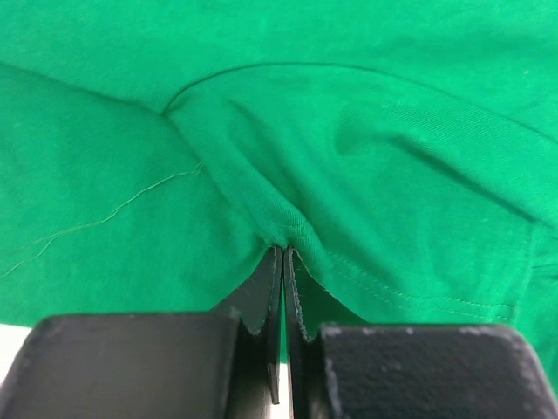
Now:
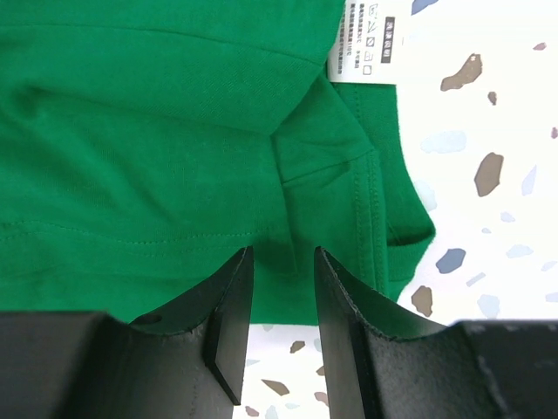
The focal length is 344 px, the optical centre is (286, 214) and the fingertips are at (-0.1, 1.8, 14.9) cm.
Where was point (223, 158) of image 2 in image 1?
[497, 235]
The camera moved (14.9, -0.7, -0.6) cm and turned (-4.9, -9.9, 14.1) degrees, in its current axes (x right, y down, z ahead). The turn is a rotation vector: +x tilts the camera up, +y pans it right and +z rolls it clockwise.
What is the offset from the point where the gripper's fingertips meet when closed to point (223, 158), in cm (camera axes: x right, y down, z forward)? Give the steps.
In image 1: (497, 235)
Lens distortion: small
With the camera's turn undone = (497, 235) rotated by (4.9, 9.9, -14.1) degrees = (585, 139)
Parallax in x = 585 - 223 = 362 px
Pixels from centre = 585 - 286 = 299 px
Depth = (focal length * move right - pixels from centre * move ahead) / parallax = (344 * 14.9 - 299 * (-0.6)) / 362 = (5125.6 - (-179.4)) / 362 = 5305 / 362 = 14.7 cm
Right of the camera = (x - centre x) * depth / focal length = (223 - 286) * 14.7 / 344 = -2.7 cm
Down from the camera = (y - centre y) * depth / focal length = (158 - 214) * 14.7 / 344 = -2.4 cm
From the fingertips = (right, down, depth) - fingertips = (-2.7, -2.4, 14.7) - (-0.1, 1.8, 14.9) = (-2.6, -4.2, -0.2) cm
Between the fingers? no
